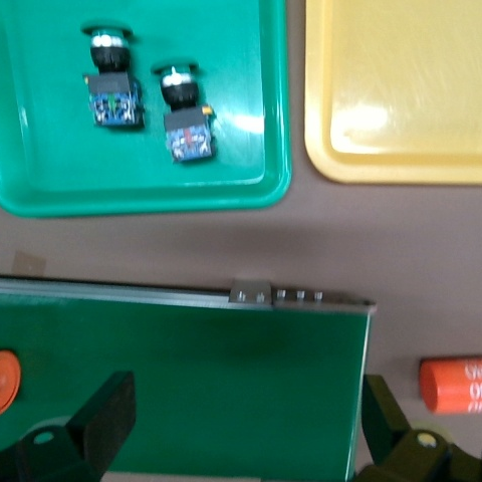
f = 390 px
**For a narrow frame that holds only half the photo, left or right, which half should go in so the cylinder located at [457, 386] is excluded?**
left

**If the gripper and the cylinder located at [457, 386] were listed in the camera's left-to-right order, would the cylinder located at [457, 386] come last?**
yes

